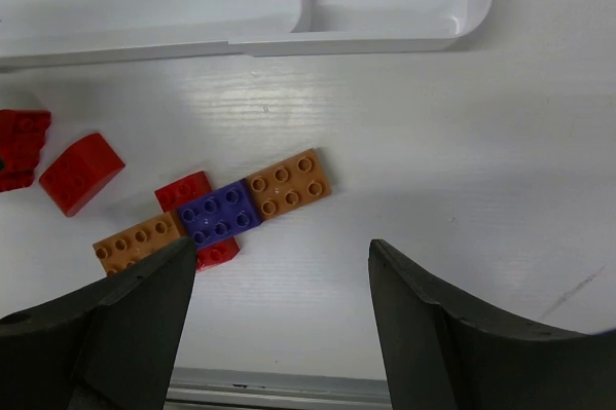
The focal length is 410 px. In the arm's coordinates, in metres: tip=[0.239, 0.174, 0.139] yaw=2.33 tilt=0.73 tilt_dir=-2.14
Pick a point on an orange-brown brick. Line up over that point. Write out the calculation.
Orange-brown brick: pixel (294, 183)
Going straight down, the gripper lands at: (324, 198)
Gap right in the image: about -0.019 m
Gap up in the image: about 0.009 m
Image right, in the arm's axes = (cos(yaw), sin(yaw)) = (cos(2.33), sin(2.33)) = (-0.688, 0.725)
Image up, in the arm's axes = (-sin(yaw), cos(yaw)) = (-0.725, -0.688)
Move = gap right * image right + gap up * image up = -0.019 * (-0.688, 0.725) + 0.009 * (-0.725, -0.688) = (0.007, -0.020) m
New position = tip + move = (0.239, 0.174) + (0.007, -0.020) = (0.246, 0.154) m
Length of the move = sqrt(0.007^2 + (-0.020)^2) = 0.021 m
Lined up to begin with (within 0.02 m)? 0.021 >= 0.02, so no
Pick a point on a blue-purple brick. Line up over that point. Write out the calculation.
Blue-purple brick: pixel (221, 214)
Going straight down, the gripper lands at: (324, 198)
Gap right in the image: about -0.063 m
Gap up in the image: about -0.010 m
Image right, in the arm's axes = (cos(yaw), sin(yaw)) = (cos(2.33), sin(2.33)) = (-0.688, 0.725)
Image up, in the arm's axes = (-sin(yaw), cos(yaw)) = (-0.725, -0.688)
Move = gap right * image right + gap up * image up = -0.063 * (-0.688, 0.725) + (-0.010) * (-0.725, -0.688) = (0.051, -0.039) m
New position = tip + move = (0.239, 0.174) + (0.051, -0.039) = (0.290, 0.135) m
Length of the move = sqrt(0.051^2 + (-0.039)^2) = 0.064 m
Lined up to begin with (within 0.02 m)? 0.064 >= 0.02, so no
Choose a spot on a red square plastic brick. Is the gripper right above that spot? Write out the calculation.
Red square plastic brick: pixel (88, 163)
Going straight down, the gripper lands at: (324, 198)
Gap right in the image: about -0.164 m
Gap up in the image: about 0.019 m
Image right, in the arm's axes = (cos(yaw), sin(yaw)) = (cos(2.33), sin(2.33)) = (-0.688, 0.725)
Image up, in the arm's axes = (-sin(yaw), cos(yaw)) = (-0.725, -0.688)
Move = gap right * image right + gap up * image up = -0.164 * (-0.688, 0.725) + 0.019 * (-0.725, -0.688) = (0.099, -0.132) m
New position = tip + move = (0.239, 0.174) + (0.099, -0.132) = (0.338, 0.042) m
Length of the move = sqrt(0.099^2 + (-0.132)^2) = 0.165 m
Lined up (within 0.02 m)? 0.165 >= 0.02, so no
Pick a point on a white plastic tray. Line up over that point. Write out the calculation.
White plastic tray: pixel (34, 8)
Going straight down, the gripper lands at: (324, 198)
Gap right in the image: about -0.206 m
Gap up in the image: about 0.126 m
Image right, in the arm's axes = (cos(yaw), sin(yaw)) = (cos(2.33), sin(2.33)) = (-0.688, 0.725)
Image up, in the arm's axes = (-sin(yaw), cos(yaw)) = (-0.725, -0.688)
Move = gap right * image right + gap up * image up = -0.206 * (-0.688, 0.725) + 0.126 * (-0.725, -0.688) = (0.050, -0.236) m
New position = tip + move = (0.239, 0.174) + (0.050, -0.236) = (0.289, -0.062) m
Length of the move = sqrt(0.050^2 + (-0.236)^2) = 0.241 m
Lined up to begin with (within 0.02 m)? 0.241 >= 0.02, so no
